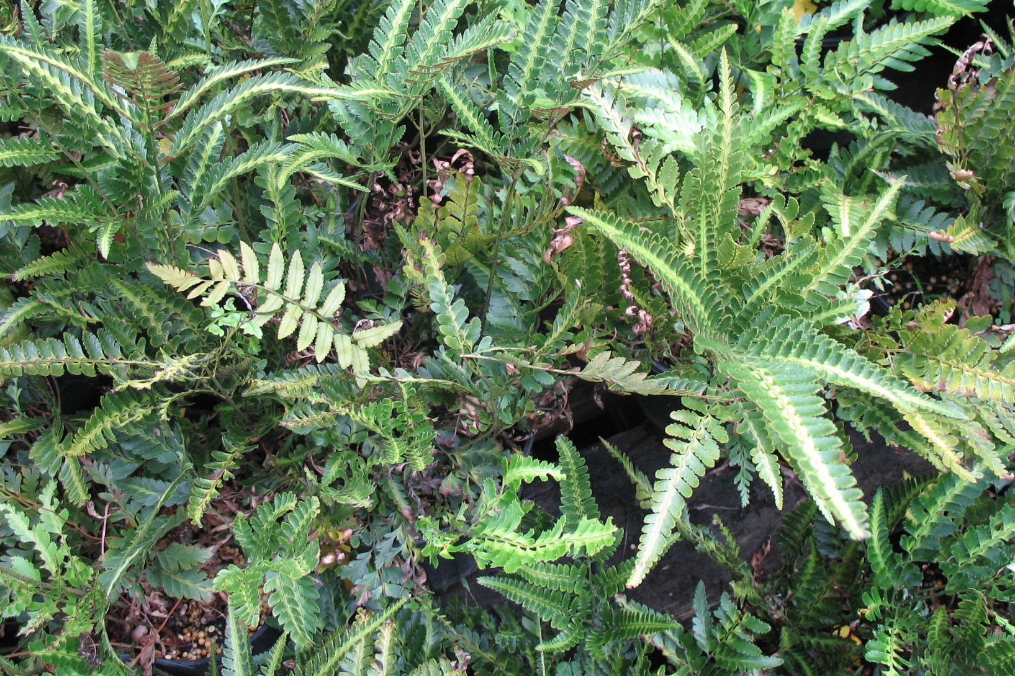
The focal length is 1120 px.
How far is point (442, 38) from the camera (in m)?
0.679
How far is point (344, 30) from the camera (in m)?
0.846
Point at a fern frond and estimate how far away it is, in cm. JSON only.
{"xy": [676, 484], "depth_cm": 61.8}
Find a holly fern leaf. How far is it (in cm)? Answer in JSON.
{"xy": [280, 299], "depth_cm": 62.8}
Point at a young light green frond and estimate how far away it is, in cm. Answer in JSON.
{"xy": [49, 360], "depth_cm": 64.0}
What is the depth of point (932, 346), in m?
0.718
